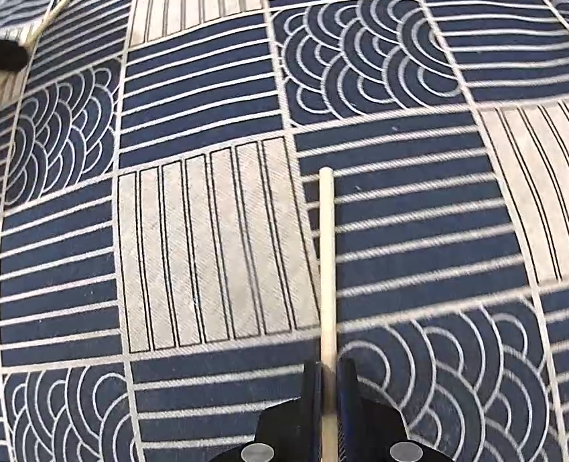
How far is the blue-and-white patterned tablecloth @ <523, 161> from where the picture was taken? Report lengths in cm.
13.5 cm.
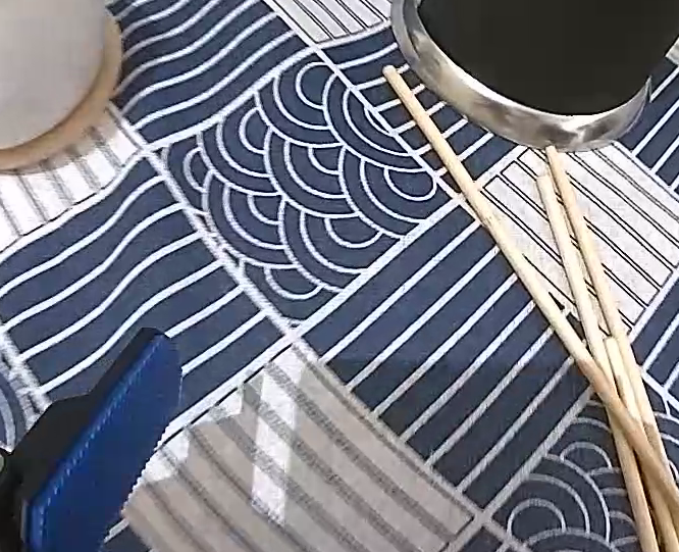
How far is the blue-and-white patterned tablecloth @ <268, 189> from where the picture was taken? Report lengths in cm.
20.1 cm.
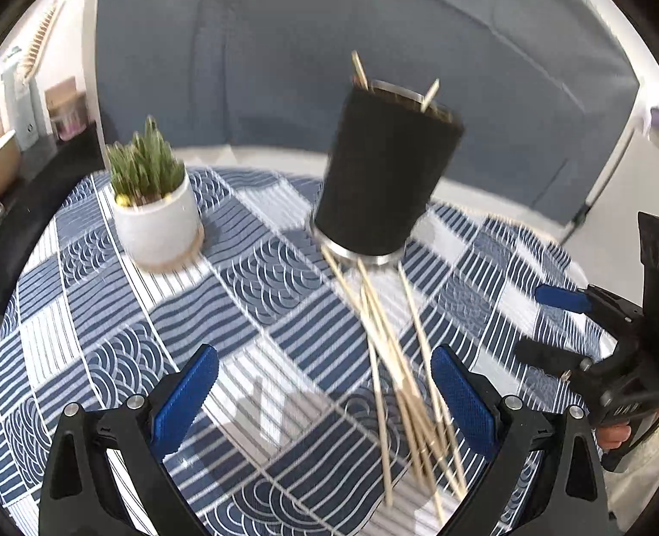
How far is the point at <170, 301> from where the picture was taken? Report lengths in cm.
17.8 cm.
